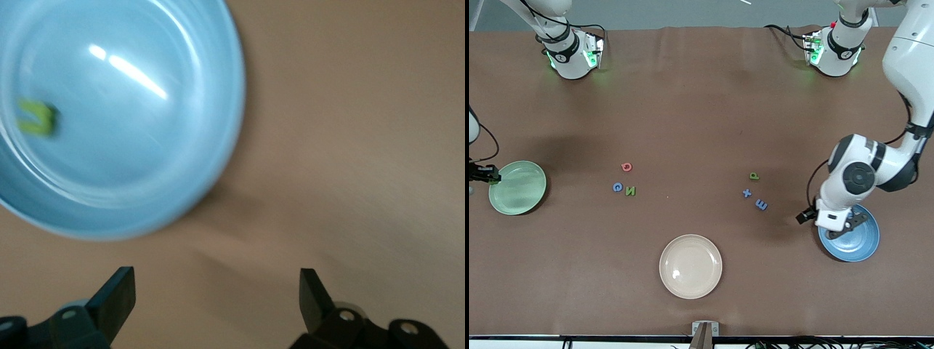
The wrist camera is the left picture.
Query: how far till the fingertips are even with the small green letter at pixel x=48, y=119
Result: 0.033 meters.
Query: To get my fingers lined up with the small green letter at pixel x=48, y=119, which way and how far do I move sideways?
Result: Left 0.116 meters.
